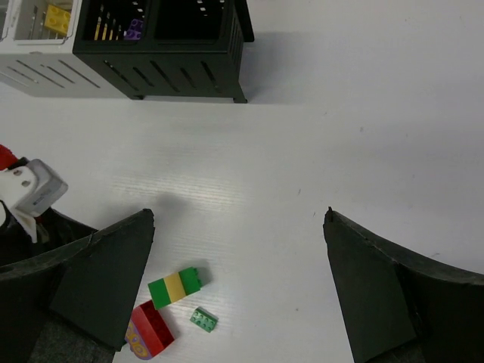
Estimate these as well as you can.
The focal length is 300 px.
Input: If the yellow lego located at (57, 18) were exchanged with the green brick located at (159, 291), would the yellow lego located at (57, 18) have to travel rightward in the camera's view?
Output: Yes.
Input: From the camera's view, which side of the gripper, left or right, is the same side the yellow lego located at (57, 18) is on?
Output: Left.
Input: If someone viewed this photo upside down, would the yellow lego located at (57, 18) look higher than the green brick located at (159, 291) to them?
Output: No.
Input: Where would the green brick located at (159, 291) land, top or bottom, once the image is given a quarter-turn counterclockwise?
Output: Bottom.
